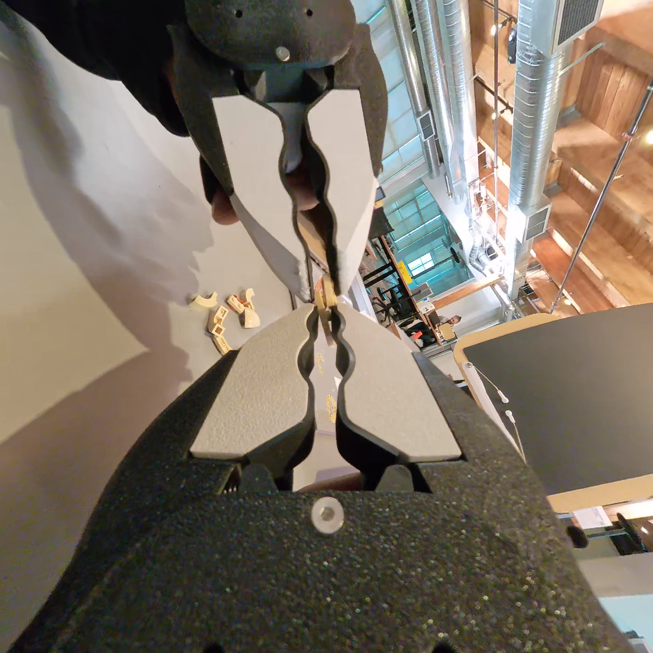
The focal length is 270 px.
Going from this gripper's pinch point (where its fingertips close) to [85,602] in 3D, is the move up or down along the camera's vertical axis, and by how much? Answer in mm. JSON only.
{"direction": "down", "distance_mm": 50}

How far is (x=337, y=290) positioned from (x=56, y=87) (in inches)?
9.73

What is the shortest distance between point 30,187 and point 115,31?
0.342 feet

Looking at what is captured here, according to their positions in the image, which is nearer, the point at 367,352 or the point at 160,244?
the point at 367,352

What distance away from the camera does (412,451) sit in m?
0.064

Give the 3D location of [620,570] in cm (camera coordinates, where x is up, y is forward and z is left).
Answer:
(-444.8, 499.4, -536.0)

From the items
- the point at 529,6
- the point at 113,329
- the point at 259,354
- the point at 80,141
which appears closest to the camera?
the point at 259,354

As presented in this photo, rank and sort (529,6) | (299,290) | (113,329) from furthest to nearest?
1. (529,6)
2. (113,329)
3. (299,290)

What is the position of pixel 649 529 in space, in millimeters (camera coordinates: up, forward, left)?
(-3291, 4444, -5238)

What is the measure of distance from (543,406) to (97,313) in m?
0.658

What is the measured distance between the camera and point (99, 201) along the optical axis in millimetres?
178

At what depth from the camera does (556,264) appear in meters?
4.700

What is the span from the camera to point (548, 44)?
82.37 inches

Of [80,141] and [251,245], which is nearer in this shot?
[80,141]

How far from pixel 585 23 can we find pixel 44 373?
3565 millimetres

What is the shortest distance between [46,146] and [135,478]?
0.216 metres

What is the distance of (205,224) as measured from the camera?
268mm

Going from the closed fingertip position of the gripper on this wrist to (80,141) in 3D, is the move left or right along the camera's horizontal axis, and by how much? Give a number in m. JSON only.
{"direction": "left", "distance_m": 0.166}

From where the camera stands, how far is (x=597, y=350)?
53.9cm

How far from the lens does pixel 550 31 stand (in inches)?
80.09

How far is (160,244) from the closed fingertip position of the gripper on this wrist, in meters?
0.149

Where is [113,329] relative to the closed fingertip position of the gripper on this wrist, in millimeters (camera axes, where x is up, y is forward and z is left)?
(-11, 6, 116)

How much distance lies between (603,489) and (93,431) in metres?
0.657

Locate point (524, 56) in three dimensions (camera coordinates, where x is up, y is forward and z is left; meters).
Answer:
(2.357, 2.392, -1.733)

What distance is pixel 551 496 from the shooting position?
17.58 inches

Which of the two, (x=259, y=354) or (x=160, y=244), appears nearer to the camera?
(x=259, y=354)

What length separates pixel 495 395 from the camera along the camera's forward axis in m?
0.540
